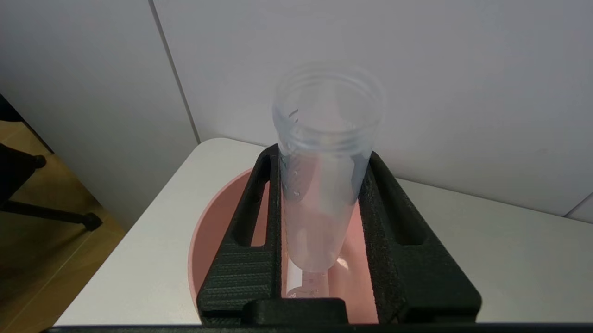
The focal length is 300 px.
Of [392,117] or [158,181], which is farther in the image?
[158,181]

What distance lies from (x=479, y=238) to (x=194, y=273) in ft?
0.809

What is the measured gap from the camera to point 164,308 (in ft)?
0.790

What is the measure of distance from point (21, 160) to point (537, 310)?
1.123 meters

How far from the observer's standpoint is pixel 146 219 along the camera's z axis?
298 millimetres

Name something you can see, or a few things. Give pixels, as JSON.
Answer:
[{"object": "emptied clear test tube", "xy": [327, 170]}]

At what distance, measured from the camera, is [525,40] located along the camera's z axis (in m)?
0.193

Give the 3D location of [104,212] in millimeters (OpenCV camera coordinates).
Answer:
(-754, 191, 1185)

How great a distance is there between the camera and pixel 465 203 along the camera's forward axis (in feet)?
0.969

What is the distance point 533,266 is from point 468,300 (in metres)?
0.259

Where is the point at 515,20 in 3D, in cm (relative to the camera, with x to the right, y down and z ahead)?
(14.1, -9.1, 18.8)

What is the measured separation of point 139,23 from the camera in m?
0.280

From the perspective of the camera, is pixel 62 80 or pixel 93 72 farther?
pixel 62 80

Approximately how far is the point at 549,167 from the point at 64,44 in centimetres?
50.8

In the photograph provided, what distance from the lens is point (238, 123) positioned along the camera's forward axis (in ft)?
1.111

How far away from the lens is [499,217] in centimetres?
28.4

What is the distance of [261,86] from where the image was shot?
0.291 meters

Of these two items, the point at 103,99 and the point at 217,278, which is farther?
the point at 103,99
